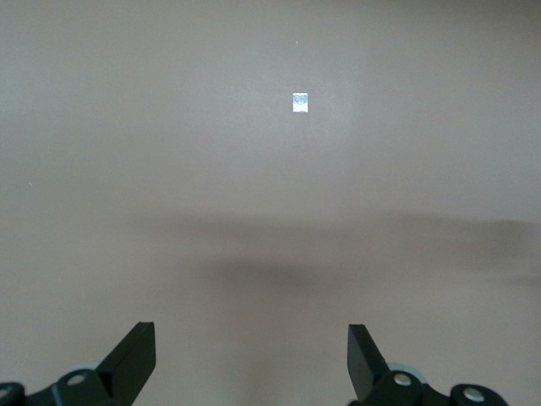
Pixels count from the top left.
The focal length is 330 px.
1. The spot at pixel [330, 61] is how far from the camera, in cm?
Approximately 52.5 cm.
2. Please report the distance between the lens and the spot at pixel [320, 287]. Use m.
Approximately 0.589 m.
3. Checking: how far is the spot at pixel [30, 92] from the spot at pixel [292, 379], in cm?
Approximately 68.0 cm.
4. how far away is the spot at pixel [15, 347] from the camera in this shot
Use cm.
Approximately 61.0 cm.
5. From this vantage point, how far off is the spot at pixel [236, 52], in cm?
Approximately 52.3 cm.
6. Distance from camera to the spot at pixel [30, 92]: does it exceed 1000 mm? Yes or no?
No.
